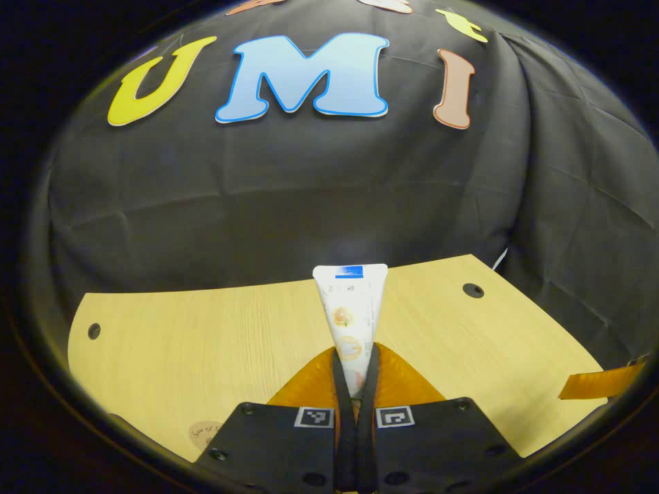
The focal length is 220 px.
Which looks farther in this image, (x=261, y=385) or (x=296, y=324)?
(x=296, y=324)

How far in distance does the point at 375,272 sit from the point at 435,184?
0.621 meters

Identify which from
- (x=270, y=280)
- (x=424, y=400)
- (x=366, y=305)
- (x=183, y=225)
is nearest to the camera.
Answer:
(x=424, y=400)

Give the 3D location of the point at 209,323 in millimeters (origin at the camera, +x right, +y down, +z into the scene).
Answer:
(-234, 162, 348)

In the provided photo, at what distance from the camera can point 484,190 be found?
632 mm

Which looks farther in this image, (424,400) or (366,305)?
(366,305)

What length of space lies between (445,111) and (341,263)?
2.110 ft

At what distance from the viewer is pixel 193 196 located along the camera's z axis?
0.475 m

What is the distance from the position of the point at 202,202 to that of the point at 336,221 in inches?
14.76

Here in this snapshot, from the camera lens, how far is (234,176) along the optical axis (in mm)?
485

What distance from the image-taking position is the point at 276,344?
0.326 metres

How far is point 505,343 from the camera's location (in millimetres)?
289

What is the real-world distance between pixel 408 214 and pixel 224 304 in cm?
57.4

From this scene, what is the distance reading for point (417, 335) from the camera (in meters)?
0.341

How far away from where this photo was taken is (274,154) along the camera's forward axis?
483 millimetres

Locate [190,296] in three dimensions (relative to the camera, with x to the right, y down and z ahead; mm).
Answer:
(-318, 122, 409)

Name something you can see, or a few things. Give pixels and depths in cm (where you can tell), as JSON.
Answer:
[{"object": "white toothpaste tube", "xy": [351, 302], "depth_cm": 10.8}, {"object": "round beige disc", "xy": [206, 433]}, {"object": "desktop", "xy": [190, 337], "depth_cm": 30.8}]

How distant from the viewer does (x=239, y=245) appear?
0.572 meters
